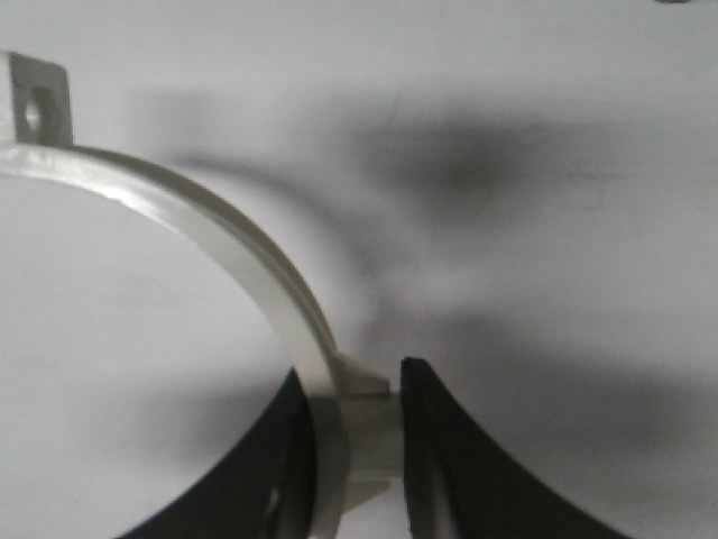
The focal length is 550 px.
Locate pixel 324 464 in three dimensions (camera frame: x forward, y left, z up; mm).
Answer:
(77, 4, -29)

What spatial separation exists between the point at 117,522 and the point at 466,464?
13.8 cm

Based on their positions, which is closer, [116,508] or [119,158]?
[119,158]

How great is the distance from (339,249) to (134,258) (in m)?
0.059

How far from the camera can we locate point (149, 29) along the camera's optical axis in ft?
0.484

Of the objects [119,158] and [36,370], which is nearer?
[119,158]

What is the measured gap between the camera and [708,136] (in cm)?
15.4

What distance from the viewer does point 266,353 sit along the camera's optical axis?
159mm

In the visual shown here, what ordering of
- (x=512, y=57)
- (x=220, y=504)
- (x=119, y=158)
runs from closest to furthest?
(x=220, y=504), (x=119, y=158), (x=512, y=57)

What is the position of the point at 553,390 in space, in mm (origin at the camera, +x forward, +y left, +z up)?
(160, -57, -38)

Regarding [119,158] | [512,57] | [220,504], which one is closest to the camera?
[220,504]

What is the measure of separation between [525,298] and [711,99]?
74 millimetres

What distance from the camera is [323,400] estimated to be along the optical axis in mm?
97

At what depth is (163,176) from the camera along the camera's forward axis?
0.349ft

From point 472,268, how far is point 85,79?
117 mm

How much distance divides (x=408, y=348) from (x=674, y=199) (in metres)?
0.085

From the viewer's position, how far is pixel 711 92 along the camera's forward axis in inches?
6.02

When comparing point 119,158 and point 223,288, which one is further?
point 223,288

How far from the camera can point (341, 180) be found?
6.01 inches

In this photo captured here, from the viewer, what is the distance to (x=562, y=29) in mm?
150

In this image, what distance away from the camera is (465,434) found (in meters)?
0.084

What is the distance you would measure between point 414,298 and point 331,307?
0.078ft

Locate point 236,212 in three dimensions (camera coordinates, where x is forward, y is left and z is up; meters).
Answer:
(0.111, 0.024, 0.009)
